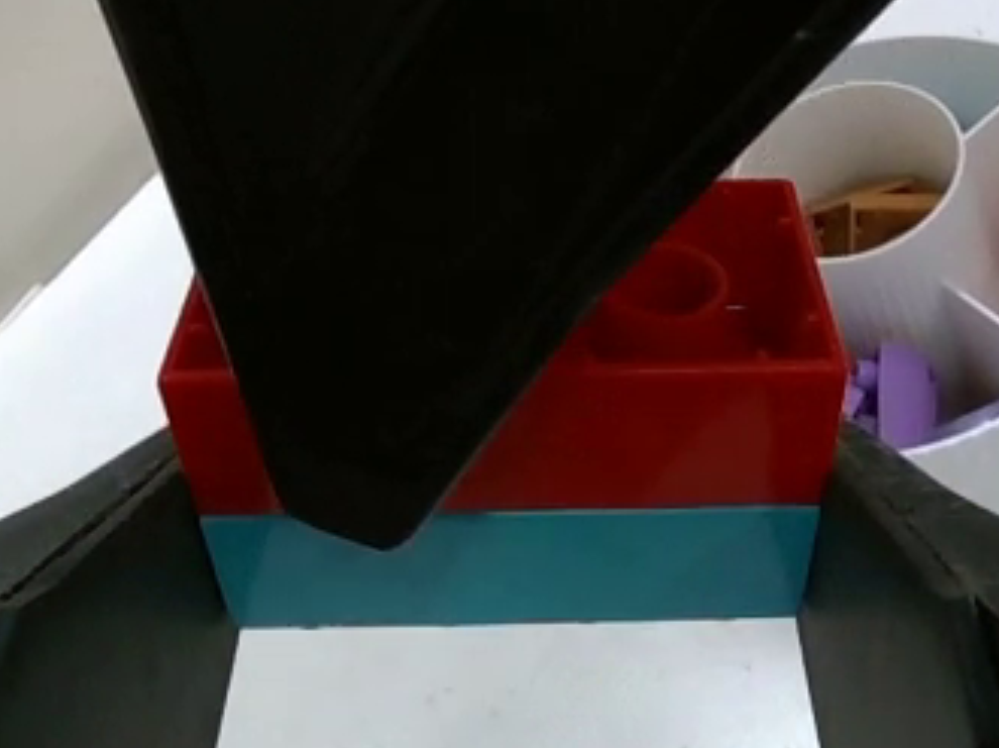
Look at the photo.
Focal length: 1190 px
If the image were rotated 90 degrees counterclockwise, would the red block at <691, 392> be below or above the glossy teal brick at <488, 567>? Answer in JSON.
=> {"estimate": "above"}
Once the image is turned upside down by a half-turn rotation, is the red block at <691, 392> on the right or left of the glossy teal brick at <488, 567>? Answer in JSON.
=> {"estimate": "left"}
